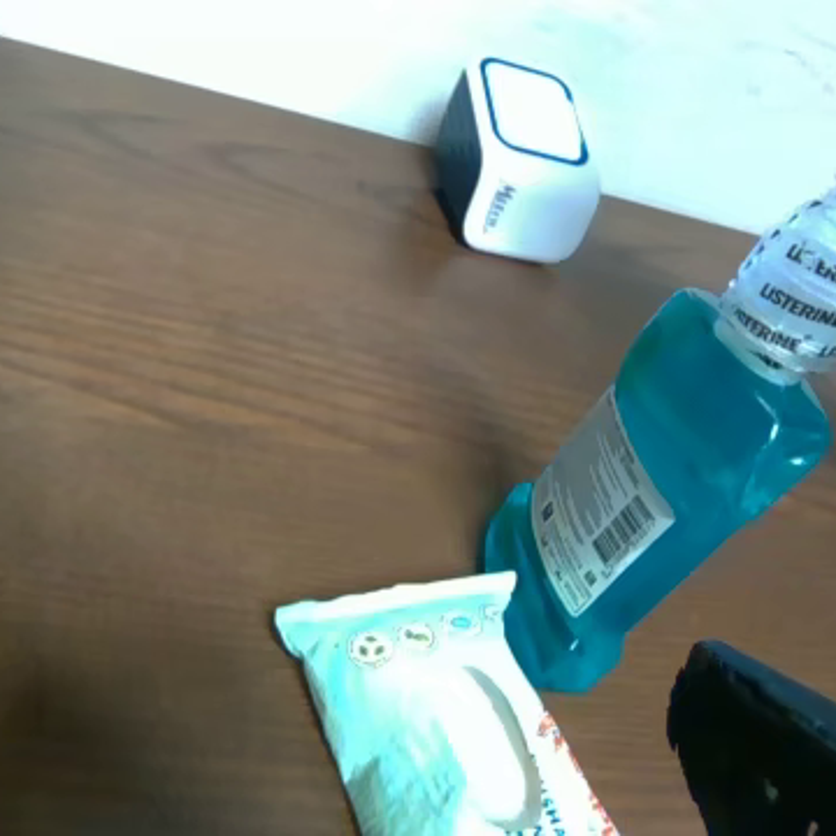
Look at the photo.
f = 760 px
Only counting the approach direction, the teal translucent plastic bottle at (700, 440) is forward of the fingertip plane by 11.6cm.
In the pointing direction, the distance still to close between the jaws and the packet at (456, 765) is 7.1cm.
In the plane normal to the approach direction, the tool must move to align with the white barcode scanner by 12.9cm to the right and 0.3cm up.
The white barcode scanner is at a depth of 45.8cm.
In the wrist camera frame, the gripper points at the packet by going down.
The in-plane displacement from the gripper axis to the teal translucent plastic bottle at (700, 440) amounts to 11.1cm to the right and 2.5cm down.
